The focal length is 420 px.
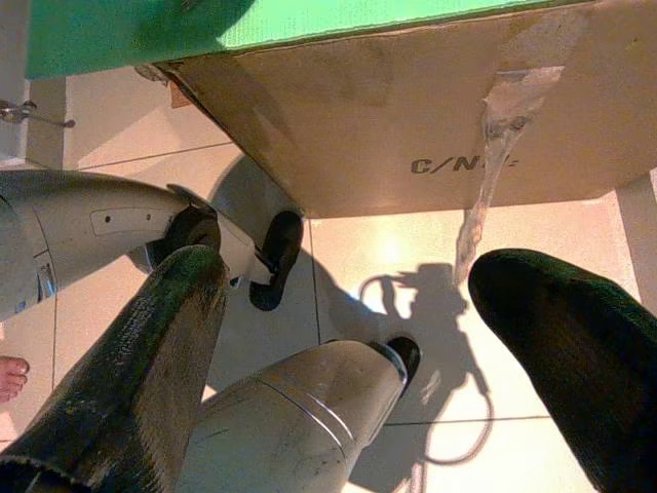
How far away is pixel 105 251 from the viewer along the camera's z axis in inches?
12.60

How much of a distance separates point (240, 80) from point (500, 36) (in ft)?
0.61

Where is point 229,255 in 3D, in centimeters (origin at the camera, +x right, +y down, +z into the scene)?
(-12.0, 1.4, 52.4)

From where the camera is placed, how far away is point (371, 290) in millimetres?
713

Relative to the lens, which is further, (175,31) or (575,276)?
(175,31)

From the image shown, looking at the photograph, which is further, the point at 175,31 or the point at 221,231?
the point at 221,231

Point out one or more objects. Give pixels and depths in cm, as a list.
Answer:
- tiled floor (390, 248): 71.7 cm

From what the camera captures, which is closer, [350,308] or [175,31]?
[175,31]

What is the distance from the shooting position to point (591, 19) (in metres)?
0.25

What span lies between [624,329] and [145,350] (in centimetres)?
7.4

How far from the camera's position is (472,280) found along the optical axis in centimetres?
10.2

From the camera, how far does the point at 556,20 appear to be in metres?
0.25

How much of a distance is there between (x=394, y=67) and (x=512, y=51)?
8.1cm

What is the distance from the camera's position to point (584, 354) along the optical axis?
0.07 meters

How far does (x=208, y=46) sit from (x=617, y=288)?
28.5 centimetres

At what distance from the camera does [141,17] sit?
29.1 centimetres

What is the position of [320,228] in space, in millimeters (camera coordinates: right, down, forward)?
(-6, -28, 747)

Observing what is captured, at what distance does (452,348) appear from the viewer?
0.67 metres
